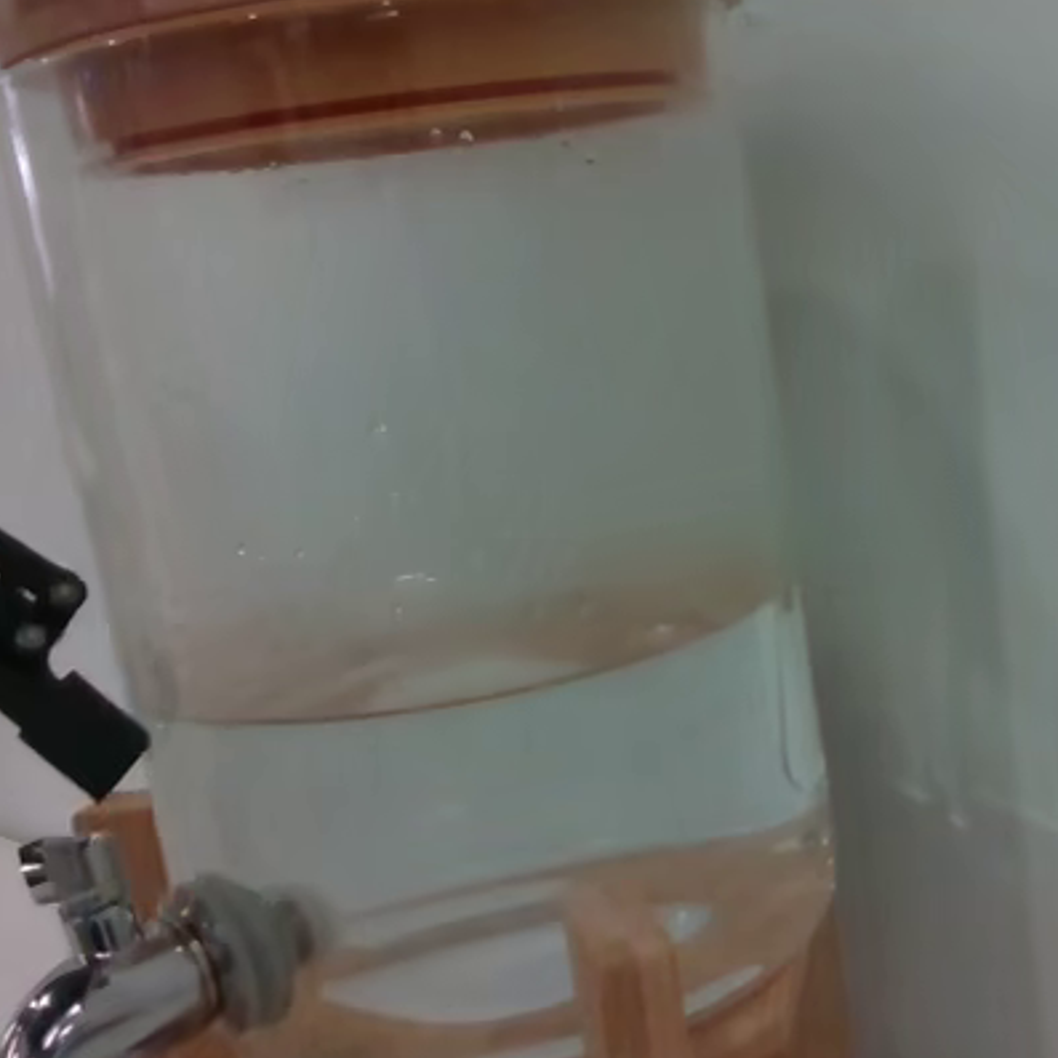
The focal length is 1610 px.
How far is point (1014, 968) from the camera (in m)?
0.455
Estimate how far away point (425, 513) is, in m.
0.306
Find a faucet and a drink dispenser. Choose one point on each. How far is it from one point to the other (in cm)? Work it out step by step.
Faucet: at (225, 950), depth ≈ 32.0 cm
Drink dispenser: at (403, 310), depth ≈ 29.9 cm
Gap across the image ≈ 12.9 cm
Depth gap = 32.0 − 29.9 = 2.1 cm
Straight-line distance = √(gap across the image² + depth gap²) = √(12.9² + 2.1²) = 13.1 cm
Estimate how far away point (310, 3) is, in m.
0.274
